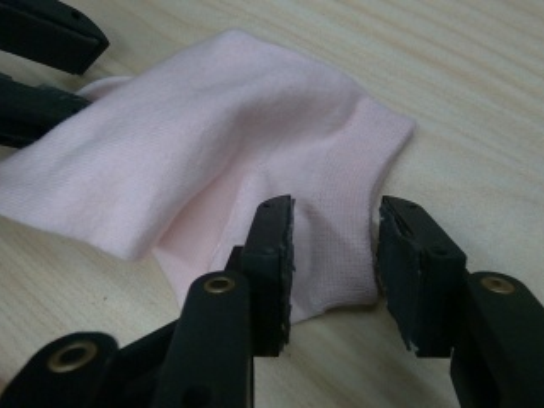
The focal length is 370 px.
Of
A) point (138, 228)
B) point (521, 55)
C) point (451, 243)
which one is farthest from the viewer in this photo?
point (521, 55)

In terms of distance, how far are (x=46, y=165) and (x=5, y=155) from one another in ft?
0.183

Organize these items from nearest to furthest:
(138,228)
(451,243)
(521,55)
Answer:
(451,243)
(138,228)
(521,55)

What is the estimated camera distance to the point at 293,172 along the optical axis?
11.4cm

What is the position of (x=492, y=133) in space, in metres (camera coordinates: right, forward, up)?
(0.072, 0.115, 0.023)

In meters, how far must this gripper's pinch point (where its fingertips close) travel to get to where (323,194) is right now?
0.010

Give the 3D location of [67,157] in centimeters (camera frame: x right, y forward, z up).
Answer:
(-5.5, 10.5, 1.3)

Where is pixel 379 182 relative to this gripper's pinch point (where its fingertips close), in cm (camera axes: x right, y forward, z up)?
(1.6, 0.5, 1.3)

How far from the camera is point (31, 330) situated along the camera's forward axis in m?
0.124

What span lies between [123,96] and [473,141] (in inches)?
4.32

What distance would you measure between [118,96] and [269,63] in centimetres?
4.6

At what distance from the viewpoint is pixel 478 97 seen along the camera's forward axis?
0.392 ft

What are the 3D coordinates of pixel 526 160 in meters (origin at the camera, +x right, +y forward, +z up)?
(0.081, 0.111, 0.014)

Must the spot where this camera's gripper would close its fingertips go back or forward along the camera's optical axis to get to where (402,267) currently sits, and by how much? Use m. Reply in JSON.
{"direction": "back", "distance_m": 0.035}

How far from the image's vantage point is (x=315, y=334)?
4.25 inches

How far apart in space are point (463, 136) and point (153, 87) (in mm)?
99

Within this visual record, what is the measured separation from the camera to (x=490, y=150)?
0.373 feet

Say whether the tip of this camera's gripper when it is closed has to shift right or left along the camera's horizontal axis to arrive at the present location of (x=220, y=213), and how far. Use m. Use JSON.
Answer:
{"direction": "left", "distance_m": 0.033}

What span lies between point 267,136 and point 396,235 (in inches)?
2.15

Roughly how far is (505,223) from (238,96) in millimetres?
89

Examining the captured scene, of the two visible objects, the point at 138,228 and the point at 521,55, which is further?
the point at 521,55

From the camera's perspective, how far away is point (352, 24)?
0.448 ft

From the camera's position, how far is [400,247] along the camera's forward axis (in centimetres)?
7.7

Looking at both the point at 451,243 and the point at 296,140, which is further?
the point at 296,140

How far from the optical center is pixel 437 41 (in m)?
0.128

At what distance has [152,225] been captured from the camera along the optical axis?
102mm
